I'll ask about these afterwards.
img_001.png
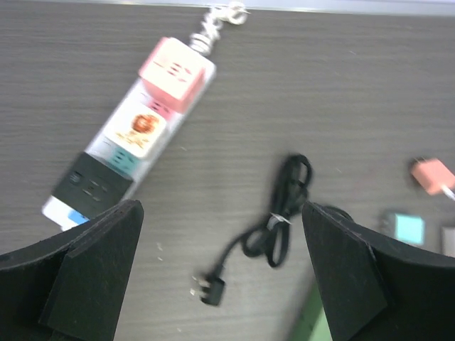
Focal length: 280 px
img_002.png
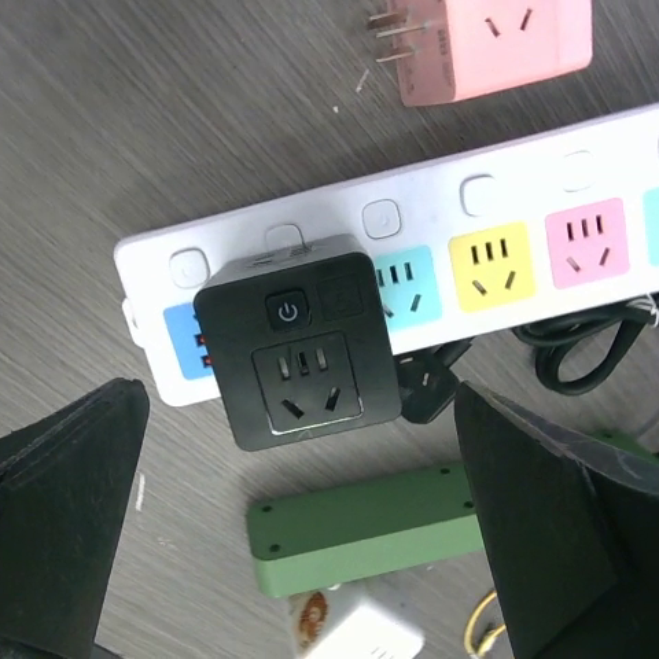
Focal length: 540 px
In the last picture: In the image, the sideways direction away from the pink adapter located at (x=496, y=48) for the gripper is left.
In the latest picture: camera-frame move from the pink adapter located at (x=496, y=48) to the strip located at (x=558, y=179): 3 cm to the right, 4 cm down and 2 cm forward
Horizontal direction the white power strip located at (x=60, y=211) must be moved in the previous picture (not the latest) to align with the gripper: right.
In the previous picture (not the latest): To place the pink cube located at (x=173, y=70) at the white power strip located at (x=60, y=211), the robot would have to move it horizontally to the left in the image.
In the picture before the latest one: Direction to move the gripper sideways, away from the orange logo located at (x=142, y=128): right.
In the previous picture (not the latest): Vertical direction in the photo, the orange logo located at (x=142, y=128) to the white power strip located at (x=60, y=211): down.
